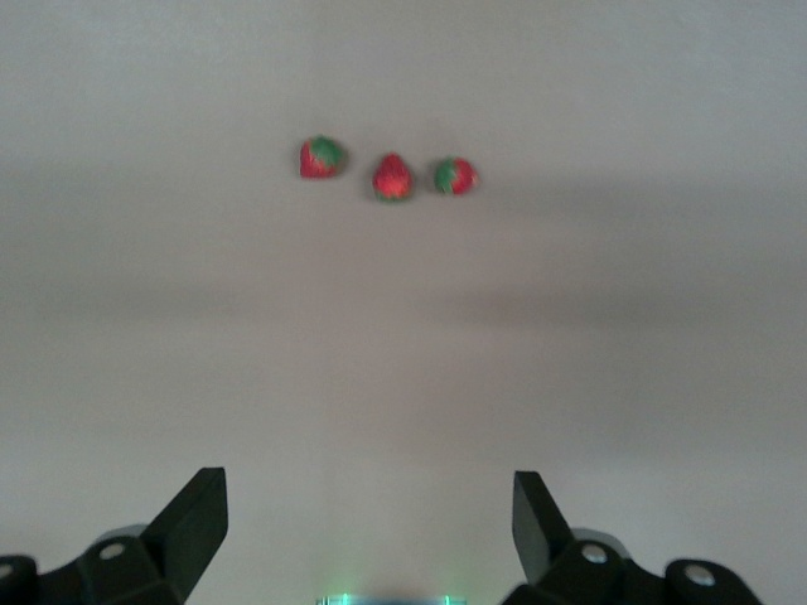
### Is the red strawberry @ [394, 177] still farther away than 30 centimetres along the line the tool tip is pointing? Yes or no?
No

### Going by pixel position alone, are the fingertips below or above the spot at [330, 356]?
The fingertips appear below the spot at [330, 356] in the camera image.

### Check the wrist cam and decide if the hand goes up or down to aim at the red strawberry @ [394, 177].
To aim directly at the red strawberry @ [394, 177], the end effector must shift, in its own camera frame, up.

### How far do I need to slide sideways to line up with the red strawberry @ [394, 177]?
In the left-right direction, the red strawberry @ [394, 177] is displaced from the claw by 0.3 centimetres right.

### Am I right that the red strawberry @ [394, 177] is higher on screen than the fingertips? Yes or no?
Yes.

